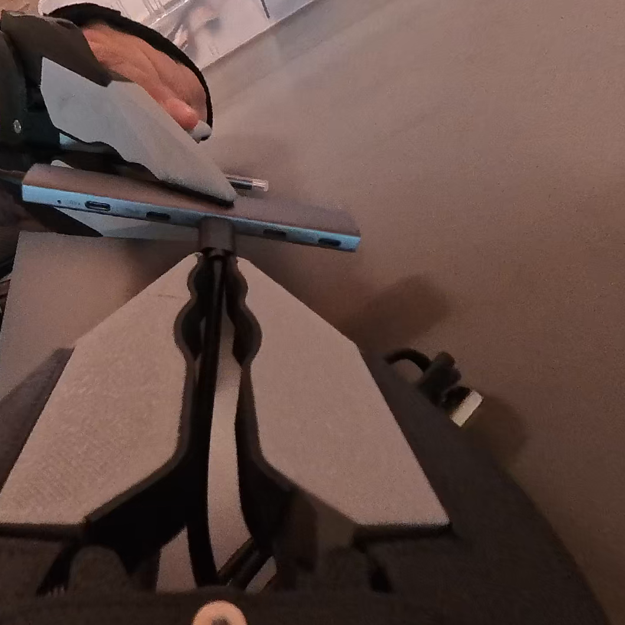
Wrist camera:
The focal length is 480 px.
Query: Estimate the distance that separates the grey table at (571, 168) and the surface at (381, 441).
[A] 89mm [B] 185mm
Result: [B] 185mm
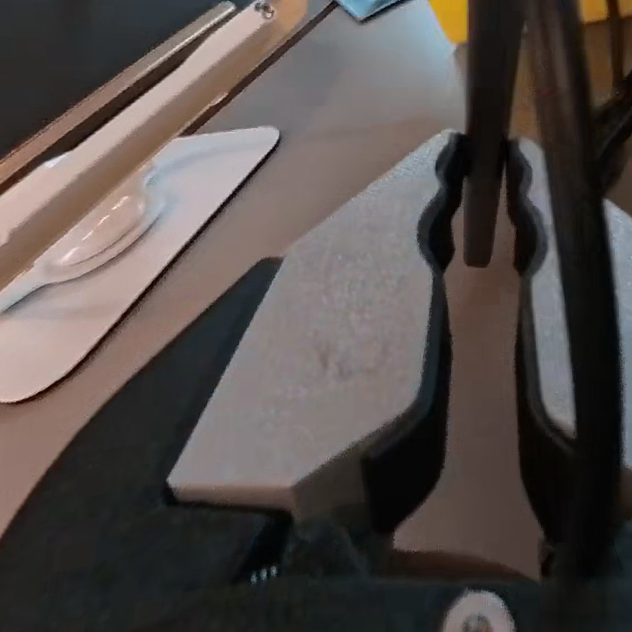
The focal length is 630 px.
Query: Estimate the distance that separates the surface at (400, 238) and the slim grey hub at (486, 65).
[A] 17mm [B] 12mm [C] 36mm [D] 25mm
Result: [C] 36mm
